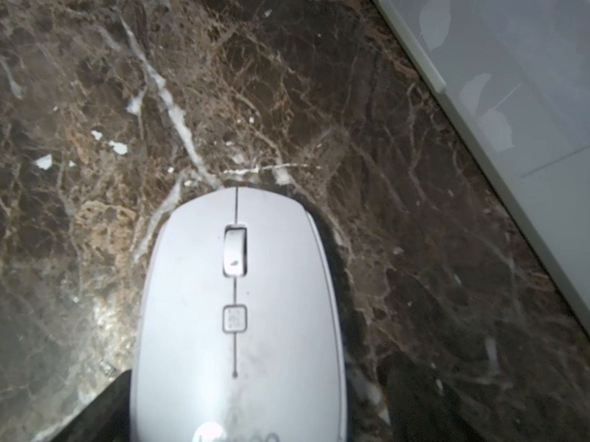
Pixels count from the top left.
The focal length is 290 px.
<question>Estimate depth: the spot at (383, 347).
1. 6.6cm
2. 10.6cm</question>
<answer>2. 10.6cm</answer>
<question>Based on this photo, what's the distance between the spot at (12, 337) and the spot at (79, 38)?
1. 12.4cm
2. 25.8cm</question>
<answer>1. 12.4cm</answer>
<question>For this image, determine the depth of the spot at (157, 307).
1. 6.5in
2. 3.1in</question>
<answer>2. 3.1in</answer>
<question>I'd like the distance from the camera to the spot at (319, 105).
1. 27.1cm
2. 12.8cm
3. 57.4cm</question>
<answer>2. 12.8cm</answer>
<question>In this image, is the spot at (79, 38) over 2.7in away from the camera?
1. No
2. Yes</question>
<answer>2. Yes</answer>
